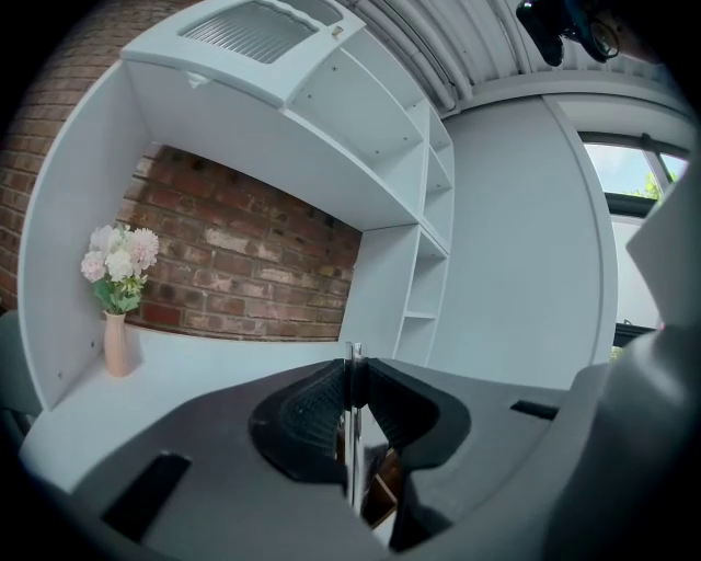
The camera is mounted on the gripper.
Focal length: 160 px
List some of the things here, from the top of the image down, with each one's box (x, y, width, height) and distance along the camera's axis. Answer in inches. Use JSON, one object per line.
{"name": "white shelf unit", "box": [429, 106, 26, 77], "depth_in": 26.6}
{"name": "white shelf unit", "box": [422, 148, 33, 100], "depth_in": 26.8}
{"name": "white shelf unit", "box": [405, 229, 43, 90], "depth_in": 25.9}
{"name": "white shelf unit", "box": [394, 317, 42, 49], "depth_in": 25.0}

